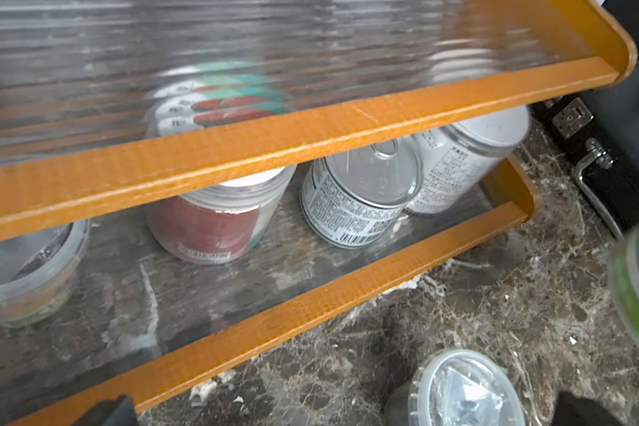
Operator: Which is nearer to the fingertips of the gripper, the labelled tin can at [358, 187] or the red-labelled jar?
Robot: red-labelled jar
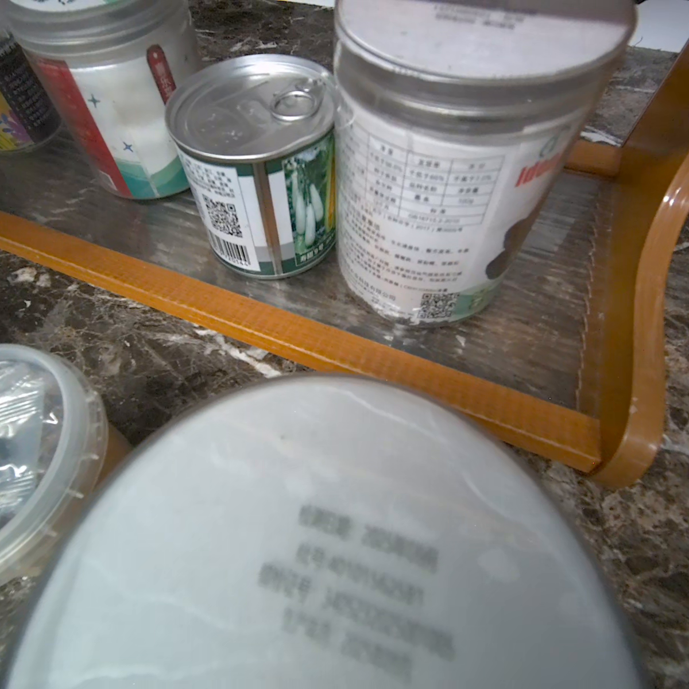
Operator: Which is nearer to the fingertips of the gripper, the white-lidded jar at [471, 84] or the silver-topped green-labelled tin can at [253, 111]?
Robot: white-lidded jar
